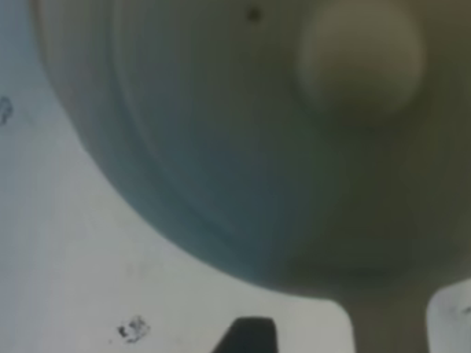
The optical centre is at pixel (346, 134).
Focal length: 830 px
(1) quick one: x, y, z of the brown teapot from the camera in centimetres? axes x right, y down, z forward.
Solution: (0.2, -0.8, 9.4)
